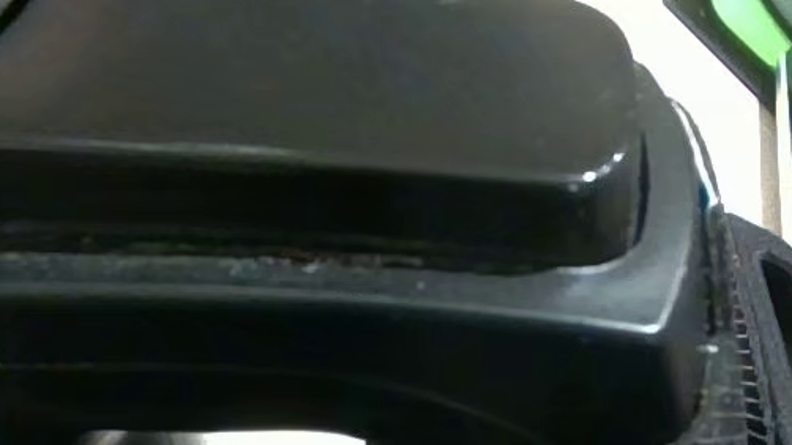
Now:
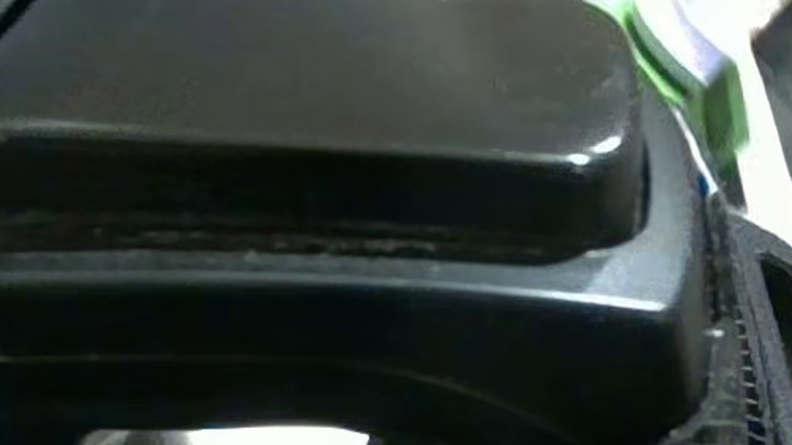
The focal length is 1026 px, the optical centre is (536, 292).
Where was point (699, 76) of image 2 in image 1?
out of view
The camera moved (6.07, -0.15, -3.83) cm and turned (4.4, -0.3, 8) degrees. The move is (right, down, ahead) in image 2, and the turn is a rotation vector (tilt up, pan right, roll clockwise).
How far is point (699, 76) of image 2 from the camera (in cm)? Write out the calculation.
In image 1: out of view, so can't triangulate
Estimated depth ≈ 91.7 cm
